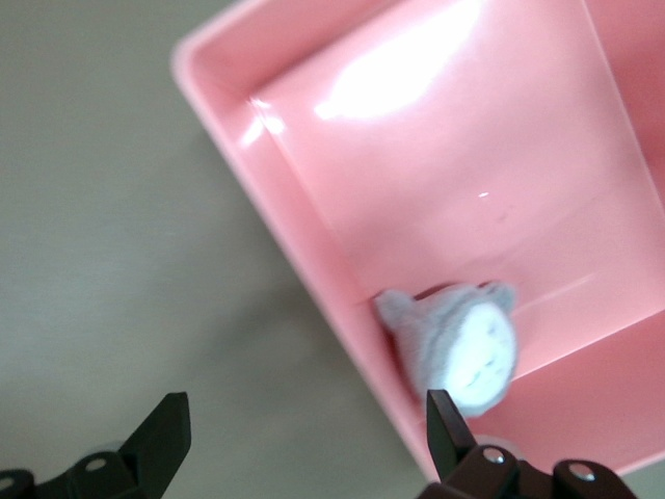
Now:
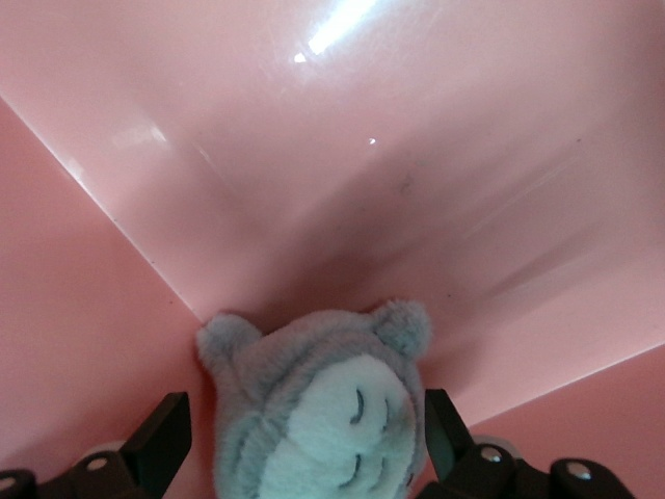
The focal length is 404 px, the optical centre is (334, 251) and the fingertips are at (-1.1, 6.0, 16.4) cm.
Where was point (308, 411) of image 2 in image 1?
[470, 325]
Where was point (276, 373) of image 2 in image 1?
[447, 310]
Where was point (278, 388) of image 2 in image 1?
[451, 315]
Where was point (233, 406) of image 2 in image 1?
[422, 328]
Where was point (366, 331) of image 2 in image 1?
[485, 294]
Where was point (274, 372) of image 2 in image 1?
[445, 309]
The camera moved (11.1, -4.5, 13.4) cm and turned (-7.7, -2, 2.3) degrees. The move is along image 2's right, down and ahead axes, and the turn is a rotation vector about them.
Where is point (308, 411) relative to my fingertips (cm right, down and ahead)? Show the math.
Match in image 1: (470, 325)
Lens distortion: small
Corrected for the turn = (470, 325) rotated by (7.7, 2, -2.3) degrees = (486, 265)
Shift in x = 486 - 308 = 178 px
Pixels from centre = 486 - 334 = 152 px
Depth = (focal length * move right - pixels from centre * move ahead) / shift = (404 * 11.1 - 152 * 13.4) / 178 = (4484.4 - 2036.8) / 178 = 2447.6 / 178 = 13.8 cm
Right of the camera = (x - centre x) * depth / focal length = (308 - 334) * 13.8 / 404 = -0.9 cm
Down from the camera = (y - centre y) * depth / focal length = (411 - 251) * 13.8 / 404 = 5.5 cm
From the fingertips = (right, down, depth) - fingertips = (-0.9, 5.5, 13.8) - (-1.1, 6.0, 16.4) = (0.2, -0.5, -2.6) cm
Between the fingers? maybe
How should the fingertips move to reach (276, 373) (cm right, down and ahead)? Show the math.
Match in image 1: (447, 310)
Lens distortion: small
Corrected for the turn = (447, 310) rotated by (7.7, 2, -2.3) degrees = (462, 251)
Shift in x = 462 - 276 = 186 px
Pixels from centre = 462 - 334 = 128 px
Depth = (focal length * move right - pixels from centre * move ahead) / shift = (404 * 11.1 - 128 * 13.4) / 186 = (4484.4 - 1715.2) / 186 = 2769.2 / 186 = 14.9 cm
Right of the camera = (x - centre x) * depth / focal length = (276 - 334) * 14.9 / 404 = -2.1 cm
Down from the camera = (y - centre y) * depth / focal length = (373 - 251) * 14.9 / 404 = 4.5 cm
From the fingertips = (right, down, depth) - fingertips = (-2.1, 4.5, 14.9) - (-1.1, 6.0, 16.4) = (-1.0, -1.5, -1.5) cm
Between the fingers? maybe
